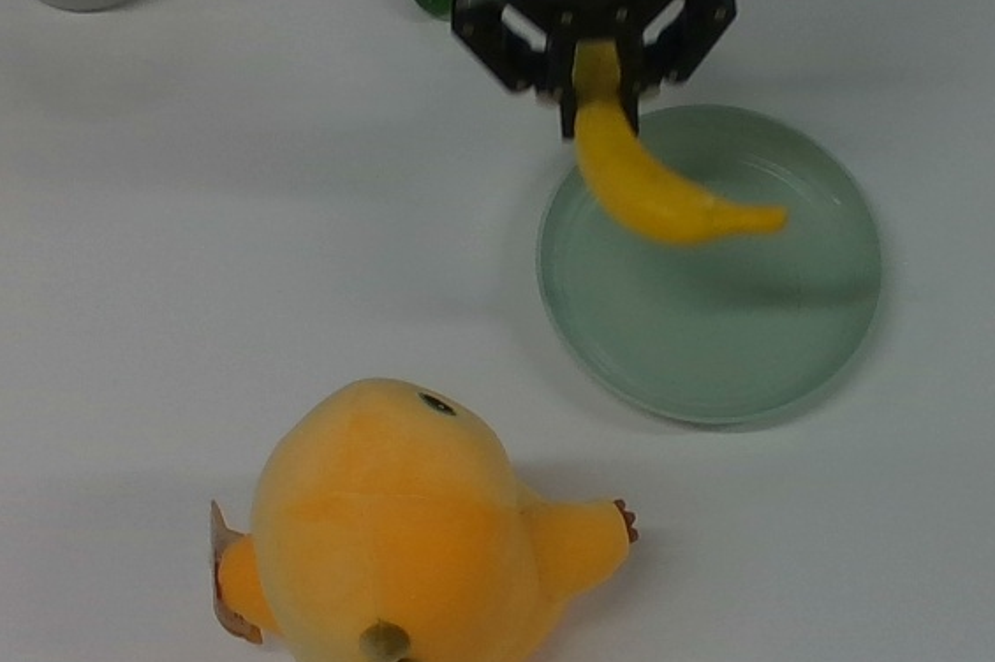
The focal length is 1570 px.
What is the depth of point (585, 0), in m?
0.681
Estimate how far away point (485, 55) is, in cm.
74.6
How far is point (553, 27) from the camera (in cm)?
72.0
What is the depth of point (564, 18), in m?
0.716
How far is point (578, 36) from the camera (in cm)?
73.8
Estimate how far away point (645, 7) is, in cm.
72.5
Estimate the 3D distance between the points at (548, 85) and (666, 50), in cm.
6.0
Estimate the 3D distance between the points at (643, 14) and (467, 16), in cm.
8.2
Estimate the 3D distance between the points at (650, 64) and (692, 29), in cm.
3.6
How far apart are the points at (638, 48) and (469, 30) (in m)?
0.080
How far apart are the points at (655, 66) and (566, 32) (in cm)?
6.1
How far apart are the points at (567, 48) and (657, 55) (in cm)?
5.3
